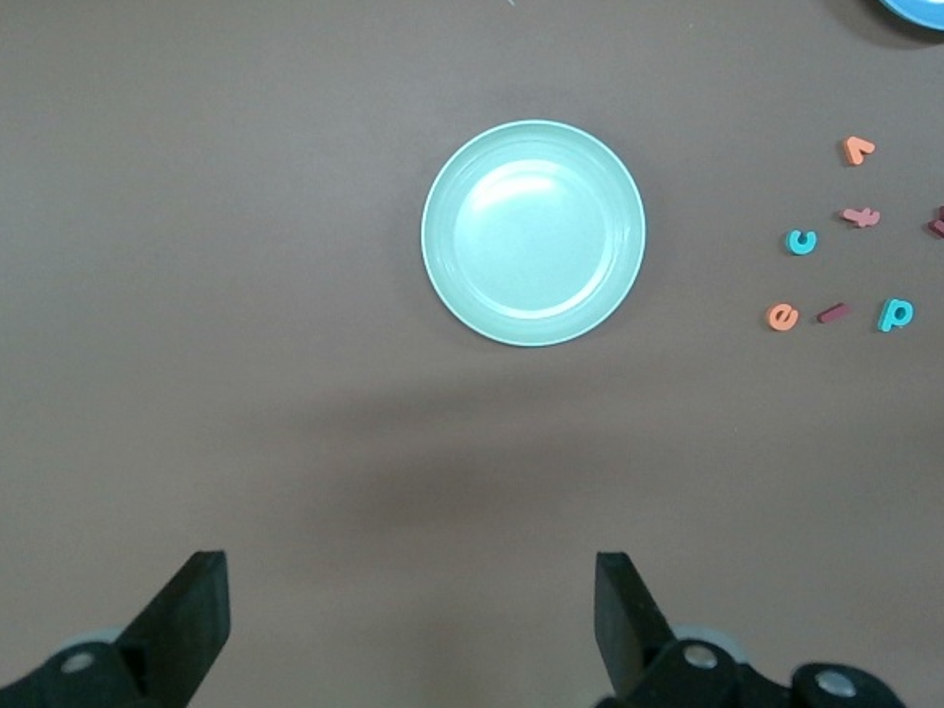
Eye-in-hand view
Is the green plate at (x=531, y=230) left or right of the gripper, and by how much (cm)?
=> The sideways correction needed to align the end effector with the green plate at (x=531, y=230) is 8.2 cm right.
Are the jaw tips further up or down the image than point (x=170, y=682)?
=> In the image, the jaw tips appear further up.
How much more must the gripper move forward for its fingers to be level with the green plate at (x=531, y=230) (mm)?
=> The green plate at (x=531, y=230) lies ahead of the gripper tips, along the gripper axis, by 416 mm.
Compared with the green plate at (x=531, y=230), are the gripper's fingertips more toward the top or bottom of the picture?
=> The gripper's fingertips are closer to the bottom edge than the green plate at (x=531, y=230).
